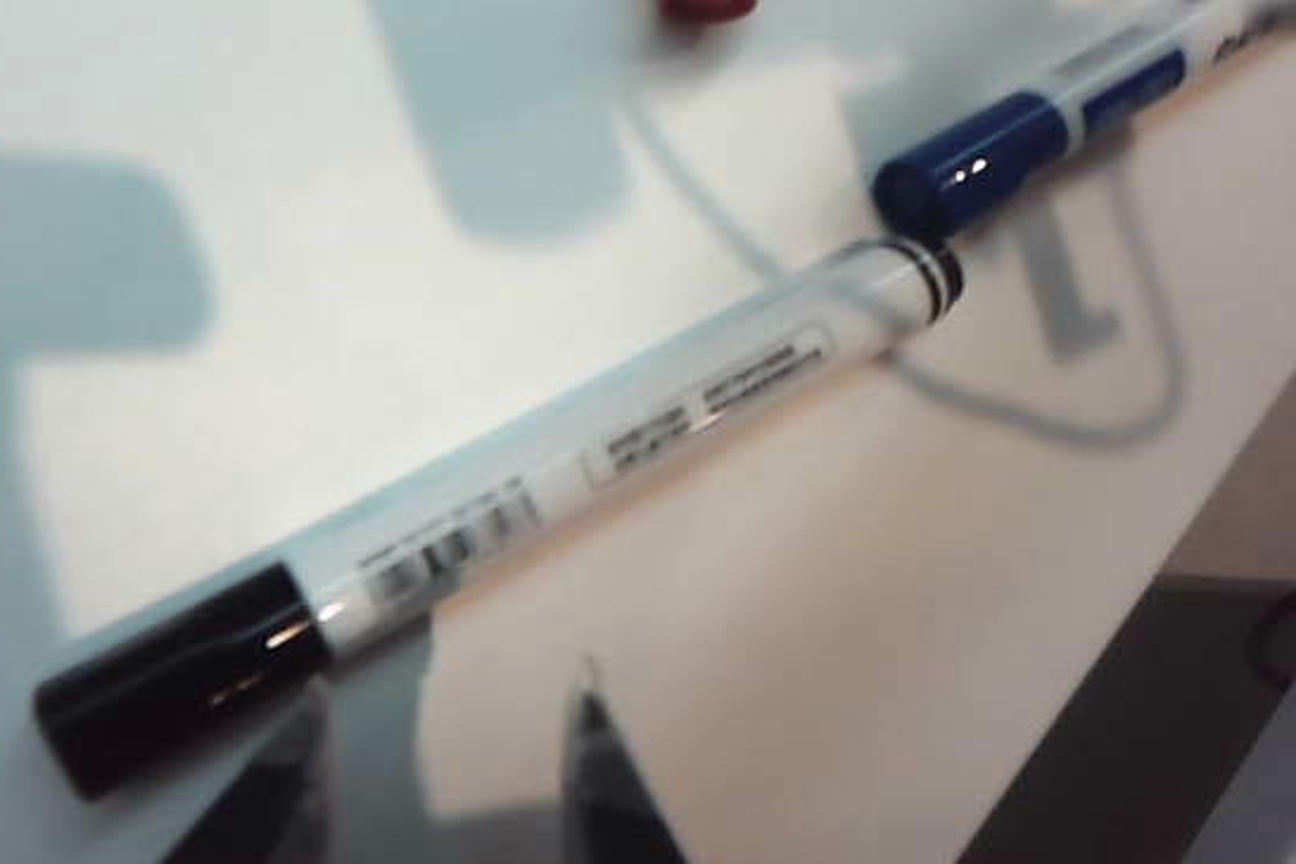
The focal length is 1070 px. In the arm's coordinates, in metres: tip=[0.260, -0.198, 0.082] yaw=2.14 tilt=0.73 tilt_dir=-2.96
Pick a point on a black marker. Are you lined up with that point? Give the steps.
Black marker: pixel (490, 504)
Where the gripper would land if lowered straight down: (370, 657)
Error right in the image ~ 0.014 m
Error up in the image ~ 0.020 m
Image right, in the arm's axes = (cos(yaw), sin(yaw)) = (cos(2.14), sin(2.14)) = (-0.539, 0.842)
Image up, in the arm's axes = (-sin(yaw), cos(yaw)) = (-0.842, -0.539)
Move = error right * image right + error up * image up = 0.014 * (-0.539, 0.842) + 0.020 * (-0.842, -0.539) = (-0.024, 0.001) m
New position = tip + move = (0.260, -0.198) + (-0.024, 0.001) = (0.236, -0.197) m
Distance to move = sqrt((-0.024)**2 + 0.001**2) = 0.024 m
Lined up (within 0.02 m)? 0.024 >= 0.02, so no
